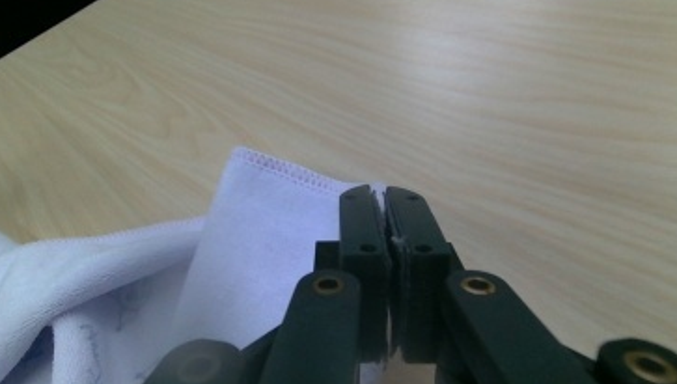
The distance from the camera to the surface at column 150, row 73 minus the distance to the surface at column 506, row 237 comes out to 0.184 m.
In the real scene, the surface at column 506, row 237 and the surface at column 319, row 2 are separated by 0.265 m, point to point.
The depth of the surface at column 543, row 170 is 0.180 m.
A string stretched from the surface at column 53, row 107 to the surface at column 543, row 170 would measure 0.395 m.
Looking at the surface at column 571, row 21 and the surface at column 53, row 107, the camera sits closer to the surface at column 571, row 21.
Measured in 3D, the distance from the surface at column 571, row 21 to the surface at column 194, row 56 is 0.280 m.
In this image, the depth of the surface at column 194, row 56 is roughly 0.343 m.
The distance from the camera to the surface at column 319, row 2 is 0.342 m.
